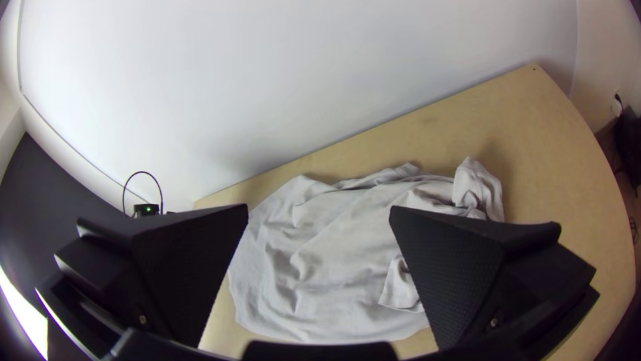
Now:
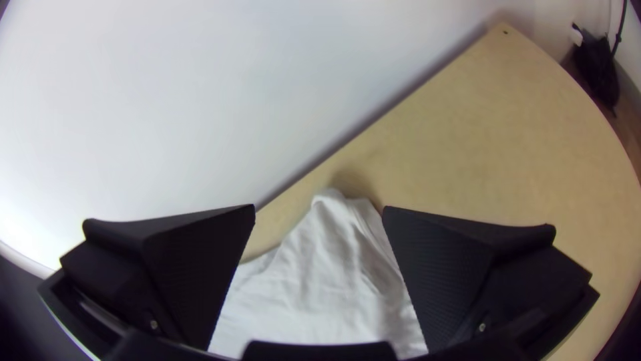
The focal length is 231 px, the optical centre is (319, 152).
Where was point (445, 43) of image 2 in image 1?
[493, 67]
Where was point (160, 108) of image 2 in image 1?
[308, 42]
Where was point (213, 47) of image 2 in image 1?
[357, 20]
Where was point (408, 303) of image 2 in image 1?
hidden
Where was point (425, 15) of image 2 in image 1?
[481, 43]
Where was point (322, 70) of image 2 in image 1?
[412, 57]
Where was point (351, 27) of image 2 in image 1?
[435, 37]
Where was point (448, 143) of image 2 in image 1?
[478, 122]
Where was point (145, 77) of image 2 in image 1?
[309, 19]
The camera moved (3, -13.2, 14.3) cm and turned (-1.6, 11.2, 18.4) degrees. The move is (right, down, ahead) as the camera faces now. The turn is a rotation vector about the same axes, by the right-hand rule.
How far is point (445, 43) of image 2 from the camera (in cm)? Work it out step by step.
Same point in image 1: (493, 67)
Lens distortion: too large to triangulate
Depth by eye ≈ 29.7 cm
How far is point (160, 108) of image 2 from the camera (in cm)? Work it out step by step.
Same point in image 1: (308, 42)
Lens distortion: too large to triangulate
Depth by eye ≈ 22.0 cm
